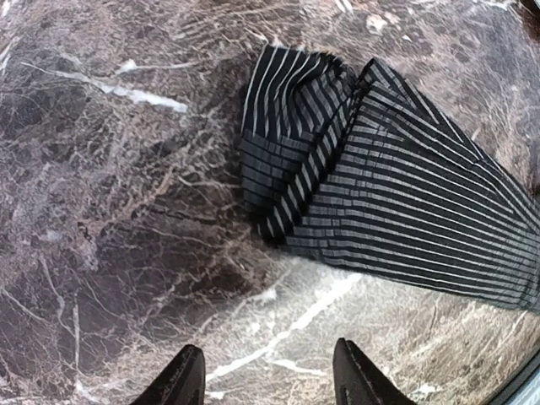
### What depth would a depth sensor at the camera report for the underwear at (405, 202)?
15 cm.

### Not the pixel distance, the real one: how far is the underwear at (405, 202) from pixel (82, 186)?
17 cm.

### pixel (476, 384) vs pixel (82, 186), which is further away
Pixel (476, 384).

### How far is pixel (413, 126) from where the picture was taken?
14 cm.

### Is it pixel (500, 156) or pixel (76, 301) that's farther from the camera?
Pixel (500, 156).

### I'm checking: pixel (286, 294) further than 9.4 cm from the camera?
Yes.

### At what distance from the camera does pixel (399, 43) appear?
14 cm.

